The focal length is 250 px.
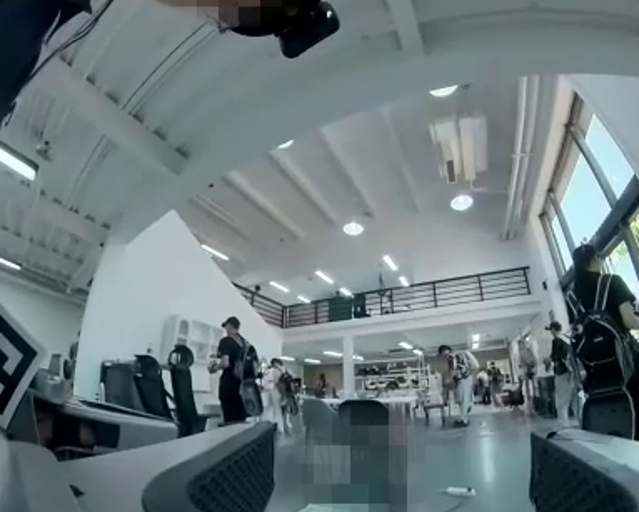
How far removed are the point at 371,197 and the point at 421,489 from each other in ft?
19.39

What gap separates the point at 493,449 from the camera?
6.007 feet

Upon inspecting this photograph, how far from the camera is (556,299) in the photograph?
3.44m

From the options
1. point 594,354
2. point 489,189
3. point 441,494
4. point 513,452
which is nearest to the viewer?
point 594,354

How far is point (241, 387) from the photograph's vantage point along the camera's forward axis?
8.929 feet

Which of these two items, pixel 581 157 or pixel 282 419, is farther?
pixel 282 419

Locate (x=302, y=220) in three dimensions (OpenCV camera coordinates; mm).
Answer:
(-467, -961, 7200)

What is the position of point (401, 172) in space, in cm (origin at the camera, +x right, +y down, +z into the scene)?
(172.3, -190.7, 539.2)

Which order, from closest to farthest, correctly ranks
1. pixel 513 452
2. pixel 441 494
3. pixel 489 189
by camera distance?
pixel 441 494 < pixel 513 452 < pixel 489 189

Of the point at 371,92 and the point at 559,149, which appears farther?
the point at 559,149

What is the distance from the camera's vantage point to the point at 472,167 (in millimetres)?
4521

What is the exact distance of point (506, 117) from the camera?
3.56m

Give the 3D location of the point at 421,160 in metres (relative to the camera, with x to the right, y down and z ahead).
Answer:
(2.032, -2.088, 4.995)

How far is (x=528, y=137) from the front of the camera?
3.28 m

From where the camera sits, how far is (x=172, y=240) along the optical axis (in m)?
4.02

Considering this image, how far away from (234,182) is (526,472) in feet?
23.14

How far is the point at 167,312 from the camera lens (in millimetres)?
3652

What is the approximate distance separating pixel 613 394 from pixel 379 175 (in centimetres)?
563.2

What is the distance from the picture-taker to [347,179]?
586.2 cm

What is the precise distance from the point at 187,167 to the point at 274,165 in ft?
13.20

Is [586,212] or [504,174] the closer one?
[586,212]

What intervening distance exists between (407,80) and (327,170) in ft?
15.36

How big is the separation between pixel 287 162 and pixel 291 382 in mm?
4541
